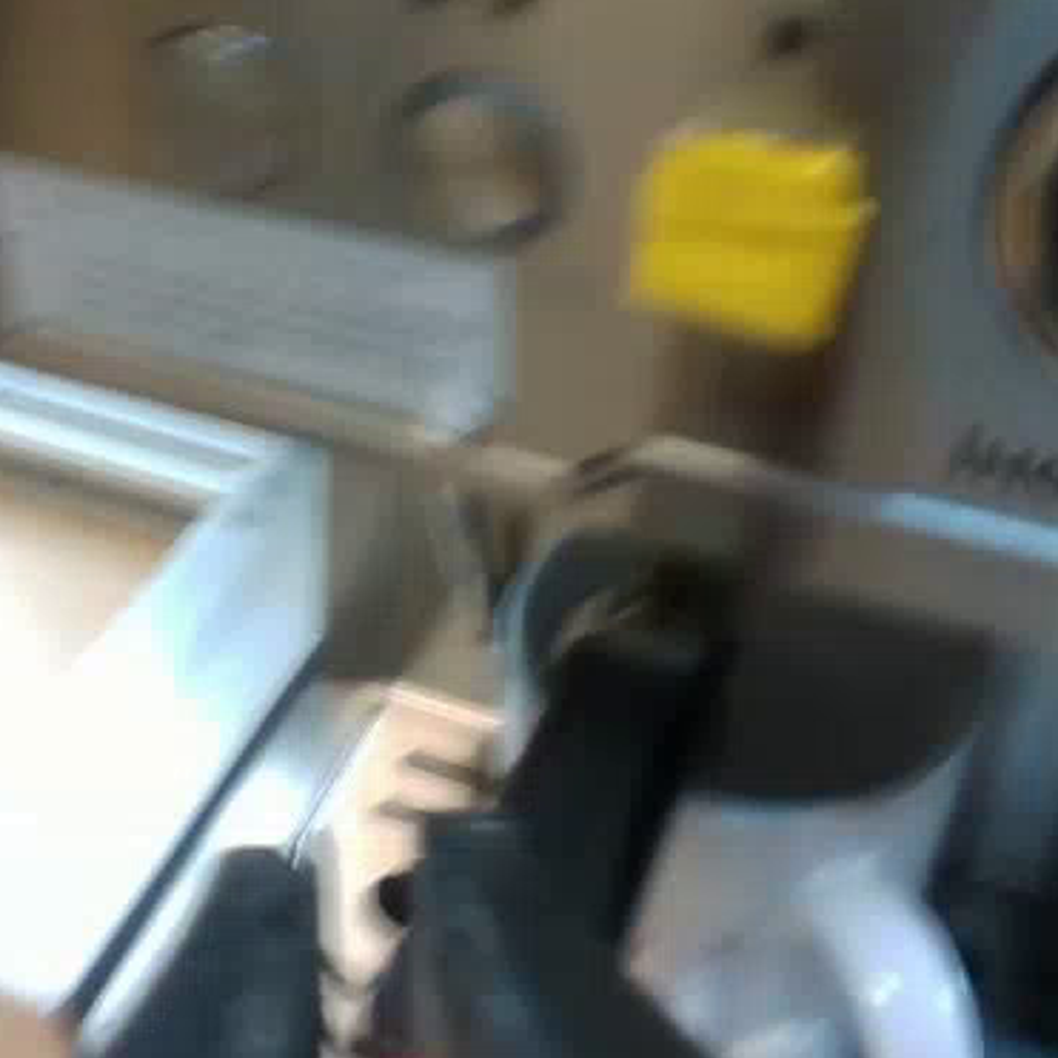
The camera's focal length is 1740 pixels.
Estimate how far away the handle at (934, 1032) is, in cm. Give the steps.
Actual size ~ 1.9 cm
Endpoints: (863, 1050), (977, 1022)
Apparent size = sqrt((977 - 863)**2 + (1050 - 1022)**2) = 117 px
Distance = focal length * actual size / apparent size = 1740 * 1.9 / 117 = 28.3 cm
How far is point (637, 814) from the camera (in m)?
0.228
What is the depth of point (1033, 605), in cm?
19.9
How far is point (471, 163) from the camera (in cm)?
18.8
